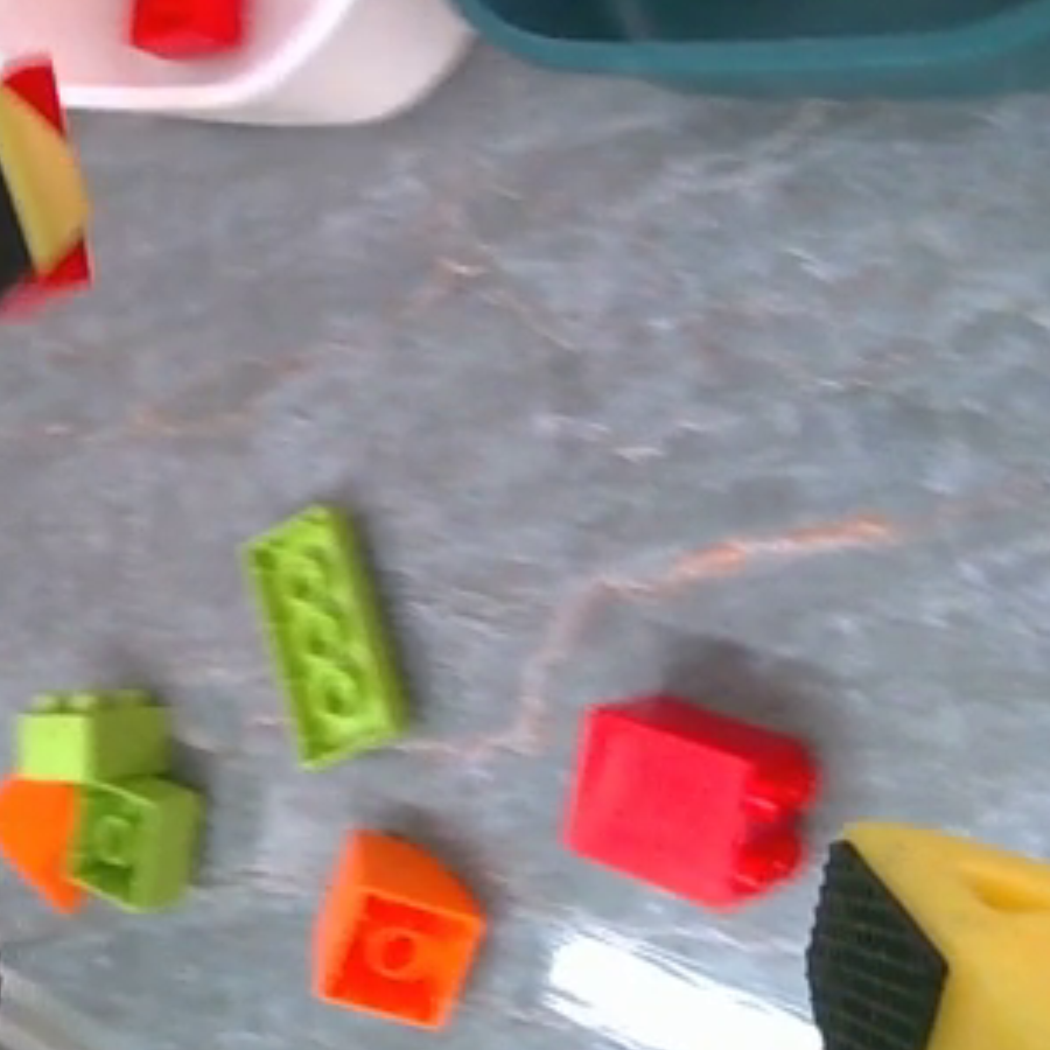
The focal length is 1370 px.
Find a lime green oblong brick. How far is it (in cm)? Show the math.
Location: (138, 827)
Edge pixels: (125, 906), (144, 778)
Apparent size = √((144 - 125)² + (906 - 778)²) = 129 px
True size ≈ 3.7 cm
Distance = focal length × true size / apparent size = 1370 × 3.7 / 129 = 39.3 cm
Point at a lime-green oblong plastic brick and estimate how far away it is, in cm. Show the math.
Location: (330, 659)
Edge pixels: (294, 517), (358, 749)
Apparent size = √((358 - 294)² + (749 - 517)²) = 241 px
True size ≈ 6.5 cm
Distance = focal length × true size / apparent size = 1370 × 6.5 / 241 = 37.0 cm
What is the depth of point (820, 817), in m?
0.292
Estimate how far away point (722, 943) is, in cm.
30.3
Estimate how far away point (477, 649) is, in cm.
35.0
